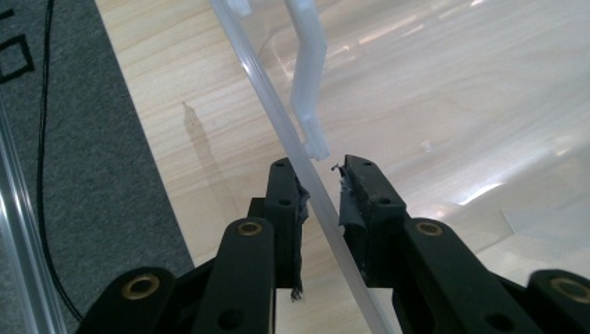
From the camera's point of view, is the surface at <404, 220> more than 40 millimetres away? yes
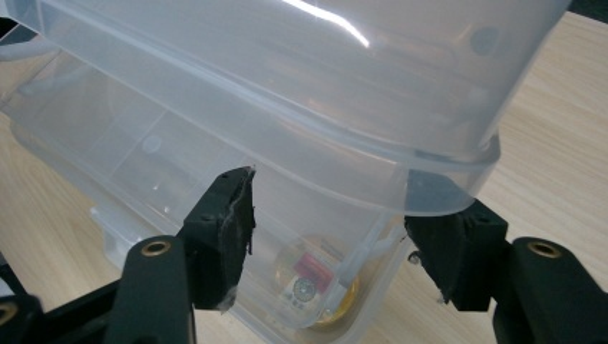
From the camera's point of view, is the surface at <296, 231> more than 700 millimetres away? no
